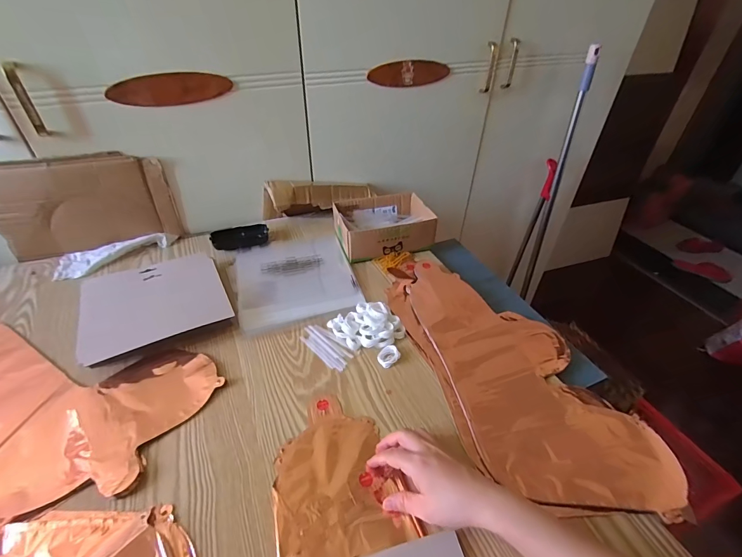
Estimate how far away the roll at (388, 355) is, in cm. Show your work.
Edges: (379, 363), (397, 348)
Actual span ≈ 3.4 cm
Apparent span = √((397 - 379)² + (363 - 348)²) = 23 px
Focal length ≈ 360 px
Distance = focal length · actual span / apparent span = 360 · 3.4 / 23 = 53.2 cm
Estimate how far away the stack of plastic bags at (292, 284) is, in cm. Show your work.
Edges: (237, 306), (355, 276)
Actual span ≈ 22.4 cm
Apparent span = √((355 - 237)² + (306 - 276)²) = 122 px
Distance = focal length · actual span / apparent span = 360 · 22.4 / 122 = 66.1 cm
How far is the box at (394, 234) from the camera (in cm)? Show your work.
Edges: (335, 233), (437, 218)
Actual span ≈ 20.7 cm
Apparent span = √((437 - 335)² + (233 - 218)²) = 103 px
Distance = focal length · actual span / apparent span = 360 · 20.7 / 103 = 72.3 cm
